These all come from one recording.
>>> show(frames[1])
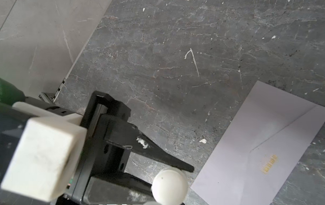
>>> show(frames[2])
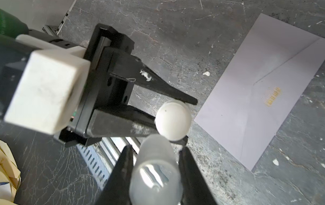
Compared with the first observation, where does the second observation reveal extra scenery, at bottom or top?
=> bottom
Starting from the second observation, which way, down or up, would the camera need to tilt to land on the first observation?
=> up
